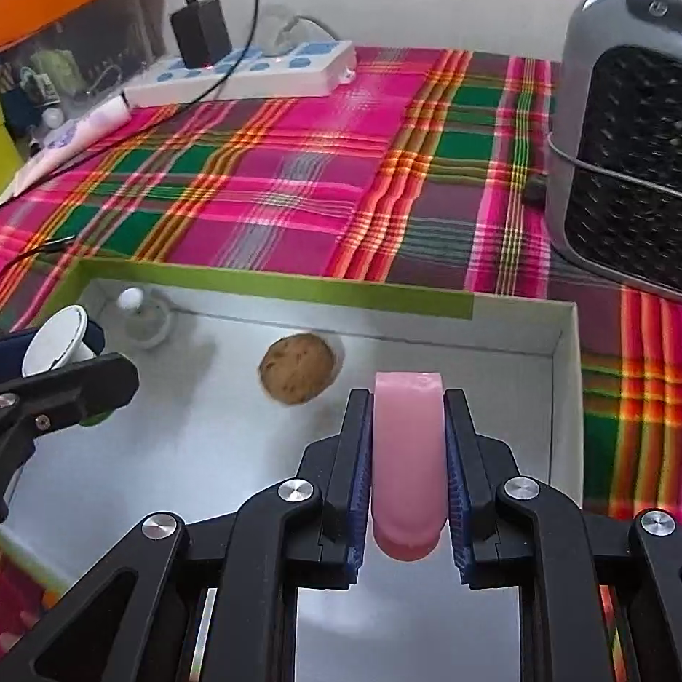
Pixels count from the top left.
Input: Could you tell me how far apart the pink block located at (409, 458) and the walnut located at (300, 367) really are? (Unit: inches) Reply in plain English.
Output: Roughly 3 inches in a straight line.
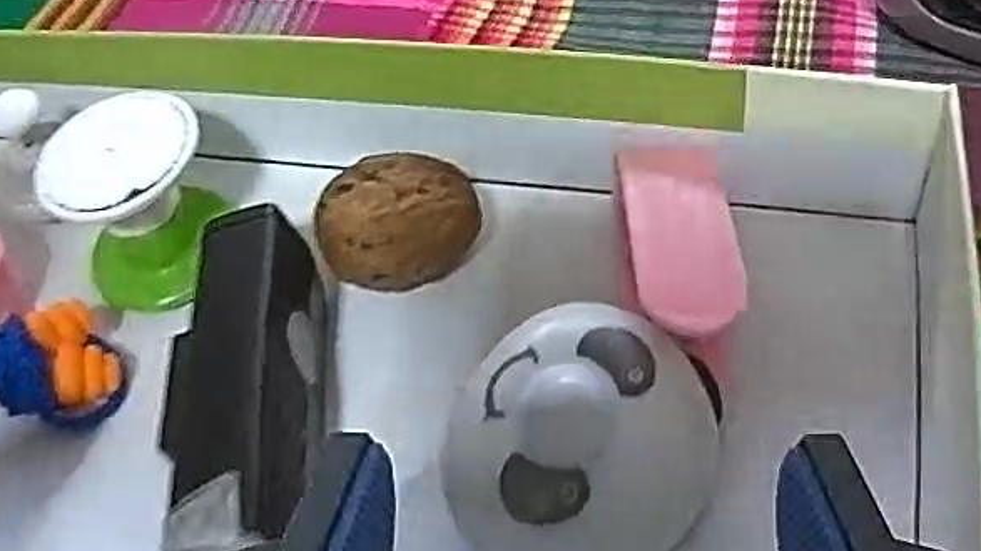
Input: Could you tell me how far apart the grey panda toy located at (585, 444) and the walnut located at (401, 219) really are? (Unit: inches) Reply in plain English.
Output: Roughly 2 inches in a straight line.
